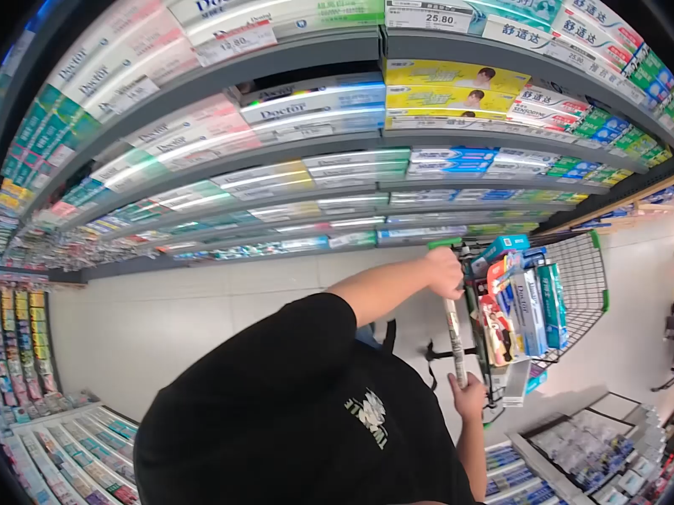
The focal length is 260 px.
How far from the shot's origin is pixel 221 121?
360 millimetres

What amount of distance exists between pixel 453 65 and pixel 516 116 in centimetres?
20.6

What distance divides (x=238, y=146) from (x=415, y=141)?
0.360m

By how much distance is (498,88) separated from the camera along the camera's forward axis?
29.1 cm

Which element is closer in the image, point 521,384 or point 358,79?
point 358,79

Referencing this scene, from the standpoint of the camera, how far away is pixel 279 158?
528mm

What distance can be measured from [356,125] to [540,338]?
0.673m

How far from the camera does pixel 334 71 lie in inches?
13.36

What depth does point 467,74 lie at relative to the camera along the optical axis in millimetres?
277

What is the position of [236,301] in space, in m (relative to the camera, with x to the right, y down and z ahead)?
(-0.663, 0.321, 1.598)

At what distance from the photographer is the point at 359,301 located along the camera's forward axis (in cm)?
33.3

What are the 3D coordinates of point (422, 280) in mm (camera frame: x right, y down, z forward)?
(157, 51, 458)

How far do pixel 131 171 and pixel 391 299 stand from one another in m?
0.633

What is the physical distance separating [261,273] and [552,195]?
1.651 metres

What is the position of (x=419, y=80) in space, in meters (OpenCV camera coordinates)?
(0.118, -0.255, 0.305)

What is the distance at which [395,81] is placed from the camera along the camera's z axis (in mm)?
313

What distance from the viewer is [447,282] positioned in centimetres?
51.2

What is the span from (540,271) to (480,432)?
450 mm

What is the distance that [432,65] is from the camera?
0.271 metres
